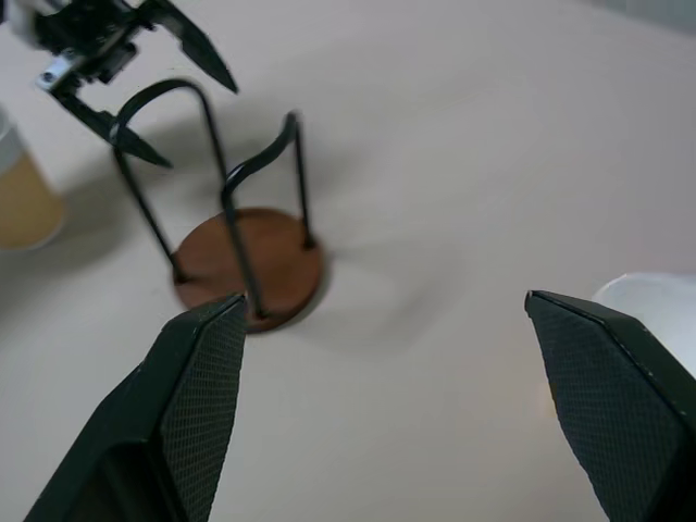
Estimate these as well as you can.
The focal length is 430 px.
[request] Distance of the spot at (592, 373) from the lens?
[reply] 7.6 centimeters
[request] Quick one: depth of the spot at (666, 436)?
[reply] 6.0 centimeters
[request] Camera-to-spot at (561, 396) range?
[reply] 8.6 centimeters
